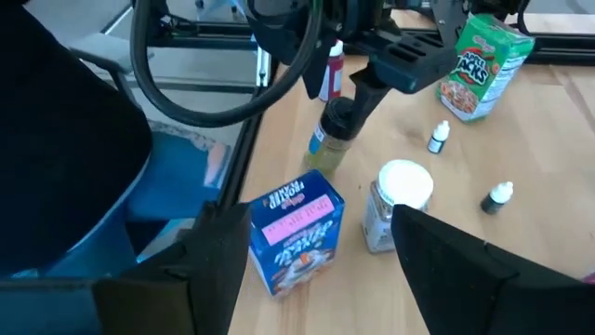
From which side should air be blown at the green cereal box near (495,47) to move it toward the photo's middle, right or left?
Right.
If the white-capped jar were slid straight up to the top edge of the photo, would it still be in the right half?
Yes.
